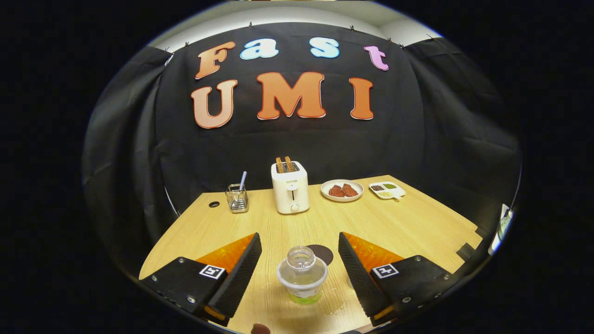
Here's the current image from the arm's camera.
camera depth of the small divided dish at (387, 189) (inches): 22.8
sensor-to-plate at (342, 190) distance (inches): 23.7
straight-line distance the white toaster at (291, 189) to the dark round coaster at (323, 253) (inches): 8.8
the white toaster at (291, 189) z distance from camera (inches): 17.5
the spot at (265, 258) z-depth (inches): 11.6
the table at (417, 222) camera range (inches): 13.7
